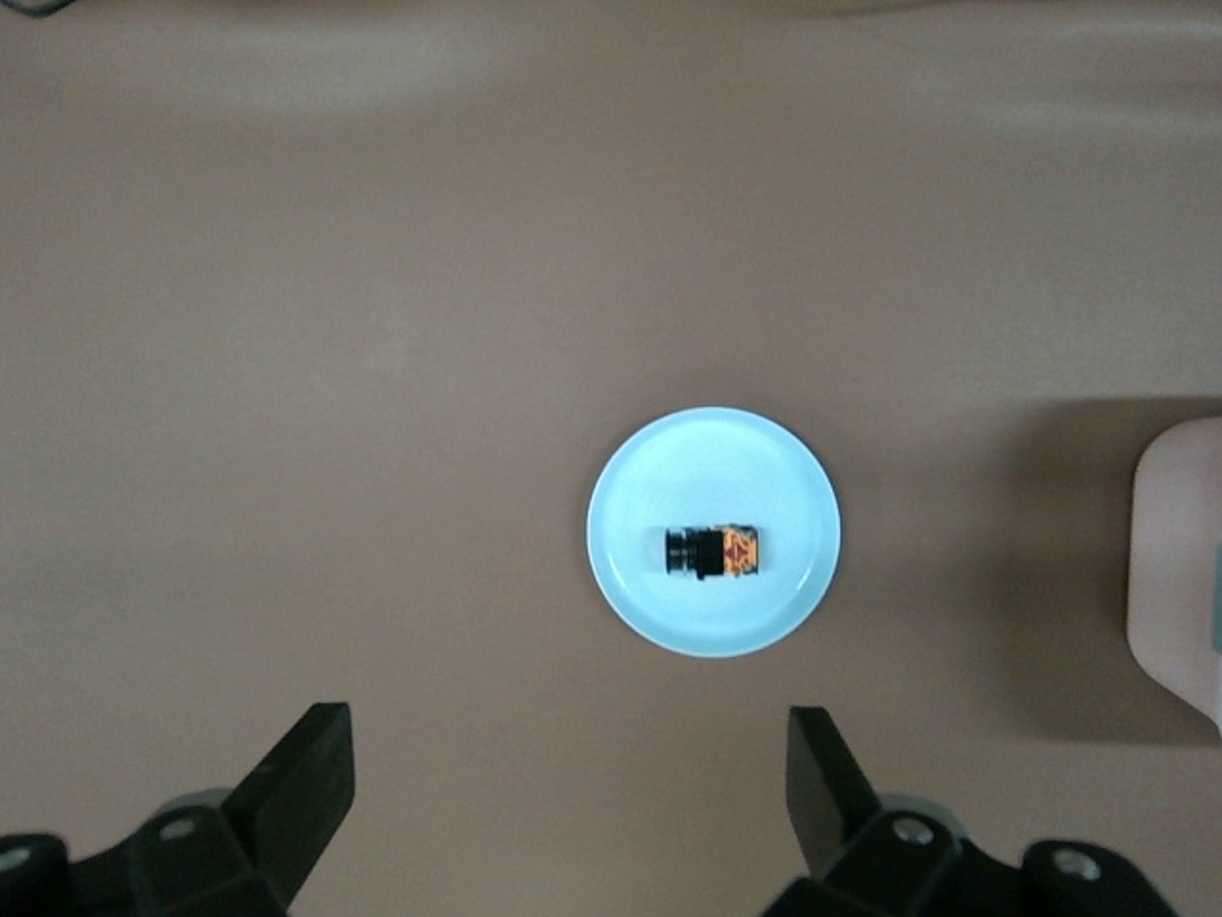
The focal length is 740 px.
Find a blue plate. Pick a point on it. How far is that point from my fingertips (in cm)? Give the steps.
Where the fingertips would meet: at (570, 746), depth ≈ 16.4 cm
Blue plate: at (707, 467), depth ≈ 55.4 cm
Ahead = object depth - fingertip depth = 55.4 - 16.4 = 39.0 cm
Right of the fingertips ≈ 7.8 cm
Down from the fingertips ≈ -6.2 cm
Total distance = sqrt(ahead^2 + right^2 + down^2) = sqrt(39.0^2 + 7.8^2 + (-6.2)^2) = 40.3 cm
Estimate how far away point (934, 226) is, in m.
0.535
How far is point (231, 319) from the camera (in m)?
0.580
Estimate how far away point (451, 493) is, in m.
0.577
